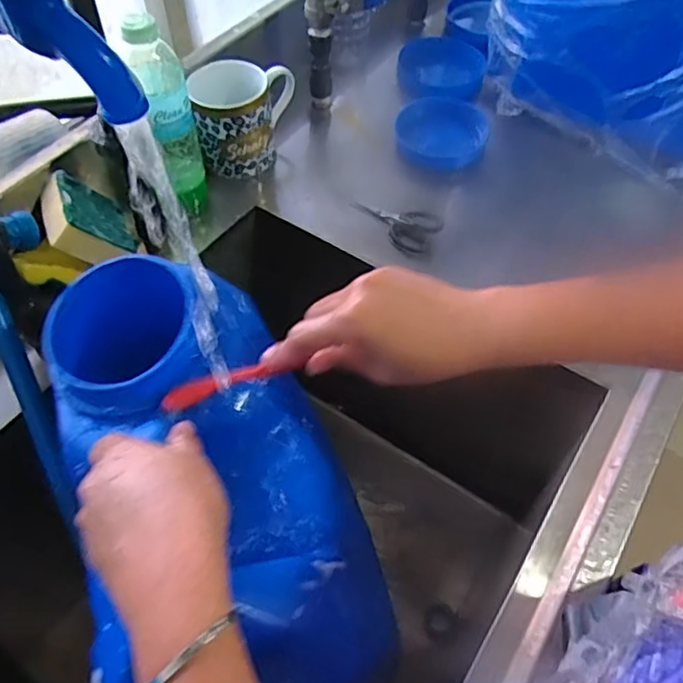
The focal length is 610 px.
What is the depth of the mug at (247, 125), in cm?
70.0
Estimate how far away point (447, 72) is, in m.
0.83
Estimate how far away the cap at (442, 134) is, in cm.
76.4
